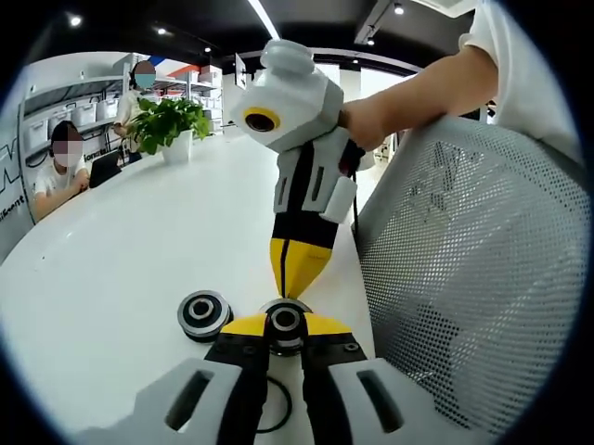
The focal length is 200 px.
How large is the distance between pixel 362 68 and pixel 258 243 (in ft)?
20.366

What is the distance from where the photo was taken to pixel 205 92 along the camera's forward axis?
3.474m

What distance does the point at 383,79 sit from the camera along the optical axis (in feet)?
13.211

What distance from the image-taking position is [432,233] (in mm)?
145

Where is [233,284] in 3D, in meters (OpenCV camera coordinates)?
(-0.057, 0.055, 0.175)

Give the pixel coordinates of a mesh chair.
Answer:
[464, 279]

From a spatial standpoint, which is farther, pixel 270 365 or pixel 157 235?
pixel 157 235

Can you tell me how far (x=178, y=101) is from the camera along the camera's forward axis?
57.6 centimetres

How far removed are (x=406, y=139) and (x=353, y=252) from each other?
6.42 inches

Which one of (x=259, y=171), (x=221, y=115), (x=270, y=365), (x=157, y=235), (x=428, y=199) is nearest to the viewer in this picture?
(x=270, y=365)

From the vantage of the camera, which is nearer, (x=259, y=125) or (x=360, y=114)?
(x=259, y=125)

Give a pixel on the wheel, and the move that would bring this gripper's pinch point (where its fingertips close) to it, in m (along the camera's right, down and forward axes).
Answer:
[283, 318], offset (-0.010, 0.007, 0.012)

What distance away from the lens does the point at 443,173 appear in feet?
0.479

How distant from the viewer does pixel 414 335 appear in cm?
12.0

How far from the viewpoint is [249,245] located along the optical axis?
0.228m

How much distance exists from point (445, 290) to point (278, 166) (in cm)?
18.7

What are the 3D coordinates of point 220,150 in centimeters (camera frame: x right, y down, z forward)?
(-34.8, -36.1, 84.8)

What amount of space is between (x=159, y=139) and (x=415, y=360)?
0.888 m

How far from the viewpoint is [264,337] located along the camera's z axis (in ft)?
0.282
